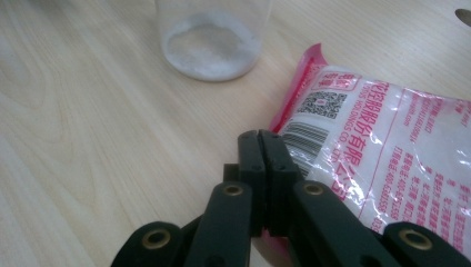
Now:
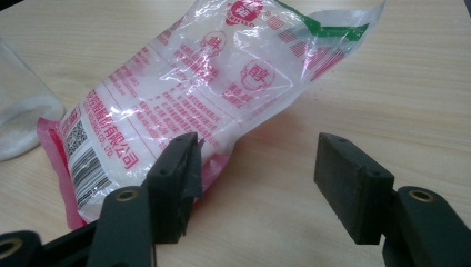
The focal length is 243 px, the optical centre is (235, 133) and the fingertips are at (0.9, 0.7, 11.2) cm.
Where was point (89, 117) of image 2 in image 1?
[356, 103]
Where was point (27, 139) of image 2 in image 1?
[222, 67]
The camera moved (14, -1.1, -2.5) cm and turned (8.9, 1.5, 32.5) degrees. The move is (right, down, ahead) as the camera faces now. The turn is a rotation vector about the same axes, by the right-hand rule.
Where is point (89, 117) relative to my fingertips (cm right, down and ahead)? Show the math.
Match in image 1: (356, 103)
Lens distortion: small
Corrected for the turn = (356, 103) rotated by (-8.9, -1.5, -32.5) degrees = (322, 83)
Parallax in x = 322 - 89 = 233 px
Pixels from centre = 322 - 235 = 87 px
Depth = (focal length * move right - pixels from centre * move ahead) / parallax = (243 * 14 - 87 * (-2.5)) / 233 = (3402 - (-217.5)) / 233 = 3619.5 / 233 = 15.5 cm
Right of the camera = (x - centre x) * depth / focal length = (89 - 235) * 15.5 / 243 = -9.3 cm
Down from the camera = (y - centre y) * depth / focal length = (117 - 133) * 15.5 / 243 = -1.0 cm
Offset = (right, down, depth) - fingertips = (-9.3, -1.0, 15.5) - (0.9, 0.7, 11.2) = (-10.2, -1.7, 4.3) cm
Between the fingers? no
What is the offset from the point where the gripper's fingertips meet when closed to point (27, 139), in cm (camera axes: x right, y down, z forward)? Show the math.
Match in image 1: (222, 67)
Lens distortion: small
Corrected for the turn = (222, 67) rotated by (-8.9, -1.5, -32.5) degrees = (194, 123)
Parallax in x = 194 - 27 = 167 px
Pixels from centre = 194 - 235 = -41 px
Depth = (focal length * move right - pixels from centre * move ahead) / parallax = (243 * 14 - (-41) * (-2.5)) / 167 = (3402 - 102.5) / 167 = 3299.5 / 167 = 19.8 cm
Right of the camera ≈ -17.2 cm
Down from the camera ≈ 0.5 cm
Offset = (right, down, depth) - fingertips = (-17.2, 0.5, 19.8) - (0.9, 0.7, 11.2) = (-18.1, -0.2, 8.6) cm
Between the fingers? no
